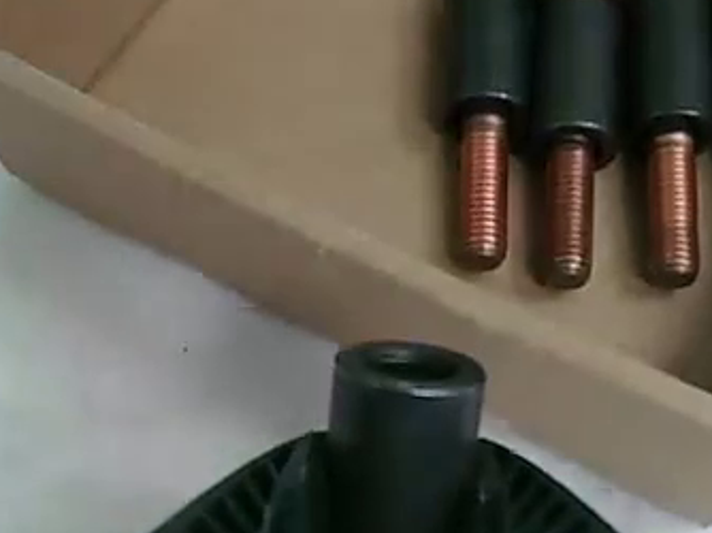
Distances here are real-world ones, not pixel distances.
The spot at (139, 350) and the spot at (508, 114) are 8.5 cm apart.
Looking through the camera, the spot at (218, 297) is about 18.6 cm away.
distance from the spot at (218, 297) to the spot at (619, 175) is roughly 8.7 cm
